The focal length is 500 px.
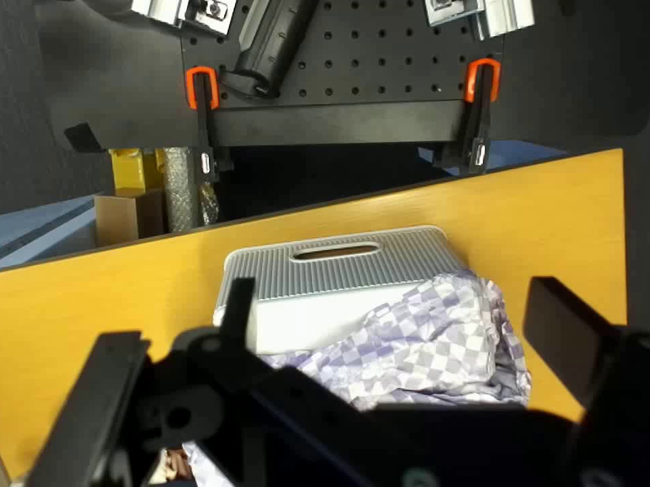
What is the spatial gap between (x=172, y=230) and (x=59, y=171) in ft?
1.809

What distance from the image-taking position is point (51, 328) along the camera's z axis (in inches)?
26.11

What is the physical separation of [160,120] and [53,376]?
428 mm

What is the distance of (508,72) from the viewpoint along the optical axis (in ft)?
1.614

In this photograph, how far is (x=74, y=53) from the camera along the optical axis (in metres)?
0.462

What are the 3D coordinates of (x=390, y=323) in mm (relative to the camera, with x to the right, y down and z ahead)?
(62, 77, 479)

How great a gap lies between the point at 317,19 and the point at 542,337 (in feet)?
1.286

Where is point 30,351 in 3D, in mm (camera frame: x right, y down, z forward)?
(-407, 149, 670)

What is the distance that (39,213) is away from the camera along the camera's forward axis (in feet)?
4.011

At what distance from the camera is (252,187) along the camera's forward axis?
1019mm

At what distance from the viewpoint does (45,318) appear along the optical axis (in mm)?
658

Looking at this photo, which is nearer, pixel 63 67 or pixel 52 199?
pixel 63 67

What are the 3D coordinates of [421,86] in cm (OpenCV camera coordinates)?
(9.2, -15.0, 48.0)

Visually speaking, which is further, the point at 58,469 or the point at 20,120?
the point at 20,120

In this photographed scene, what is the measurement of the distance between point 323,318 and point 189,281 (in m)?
0.238

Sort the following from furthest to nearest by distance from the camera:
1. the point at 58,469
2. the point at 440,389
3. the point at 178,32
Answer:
the point at 440,389 → the point at 178,32 → the point at 58,469

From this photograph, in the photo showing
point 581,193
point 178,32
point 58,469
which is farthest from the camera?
point 581,193

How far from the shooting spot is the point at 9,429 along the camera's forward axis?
2.308 feet

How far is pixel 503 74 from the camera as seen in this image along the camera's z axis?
1.614 ft

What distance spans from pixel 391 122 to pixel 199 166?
0.195 meters

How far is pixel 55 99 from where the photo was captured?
474 mm

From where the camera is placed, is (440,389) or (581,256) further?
(581,256)

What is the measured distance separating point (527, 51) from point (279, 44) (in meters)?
0.241
